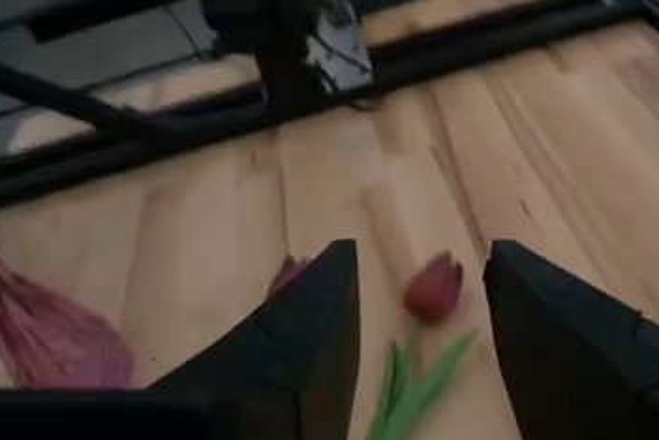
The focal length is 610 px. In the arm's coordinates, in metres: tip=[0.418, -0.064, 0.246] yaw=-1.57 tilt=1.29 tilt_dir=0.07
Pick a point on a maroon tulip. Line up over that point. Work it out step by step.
Maroon tulip: pixel (434, 286)
Where the gripper would land: below the picture
Error right in the picture ≈ -0.025 m
Error up in the picture ≈ 0.184 m
Picture right, in the arm's axes = (cos(yaw), sin(yaw)) = (cos(-1.57), sin(-1.57)) = (0.001, -1.000)
Picture up, in the arm's axes = (-sin(yaw), cos(yaw)) = (1.000, 0.001)
Move = error right × picture right + error up × picture up = -0.025 × (0.001, -1.000) + 0.184 × (1.000, 0.001) = (0.184, 0.025) m
New position = tip + move = (0.418, -0.064) + (0.184, 0.025) = (0.602, -0.039) m
Distance to move = √(0.184² + 0.025²) = 0.186 m
Lined up before moving (within 0.02 m)? 0.186 ≥ 0.02, so no
